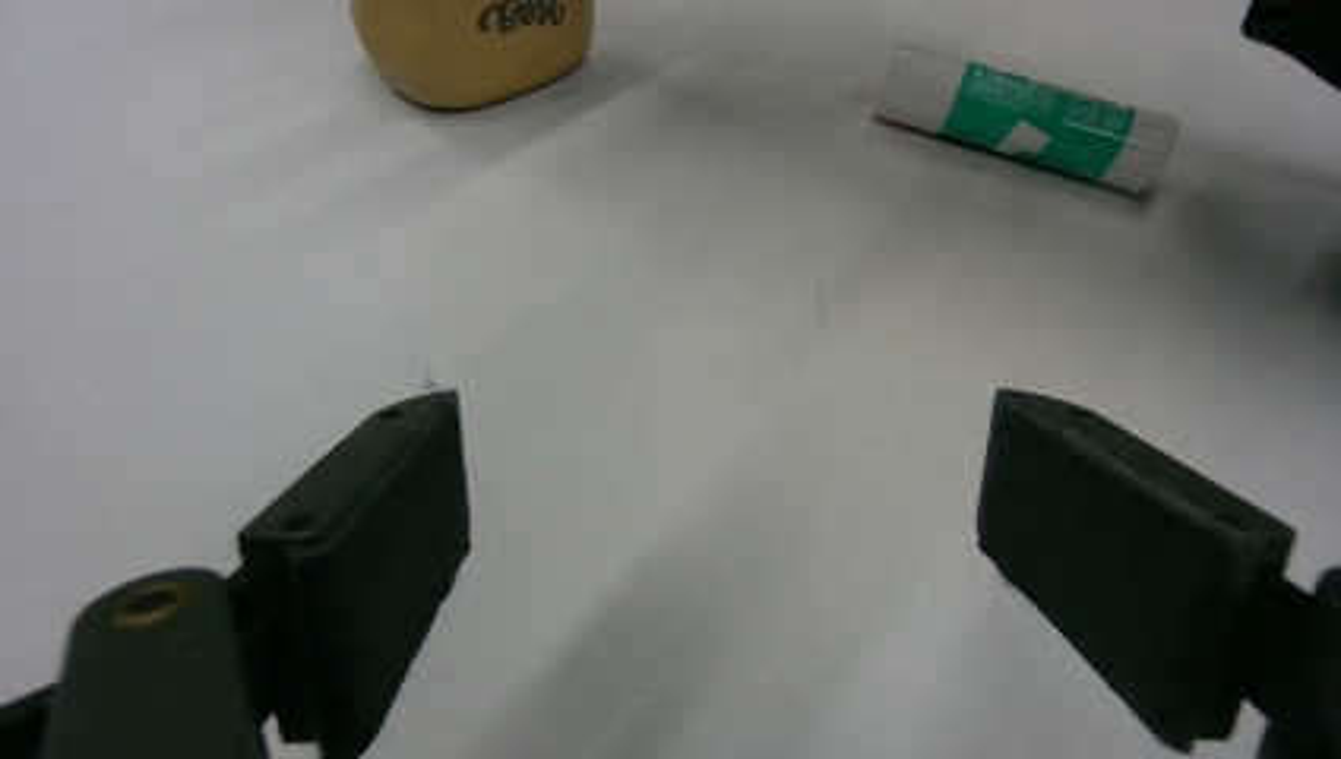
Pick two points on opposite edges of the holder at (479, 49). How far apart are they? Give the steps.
Real size ≈ 7.6 cm
Edge pixels: (368, 55), (586, 55)
Apparent size = 586 - 368 = 218 px
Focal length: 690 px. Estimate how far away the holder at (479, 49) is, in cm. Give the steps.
Depth = focal length × real size / apparent size = 690 × 7.6 / 218 = 24.1 cm
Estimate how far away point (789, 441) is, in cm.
17.3
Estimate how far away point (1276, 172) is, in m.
0.264
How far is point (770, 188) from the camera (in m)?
0.232
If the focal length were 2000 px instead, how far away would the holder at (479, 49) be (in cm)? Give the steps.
Depth = focal length × real size / apparent size = 2000 × 7.6 / 218 = 69.7 cm
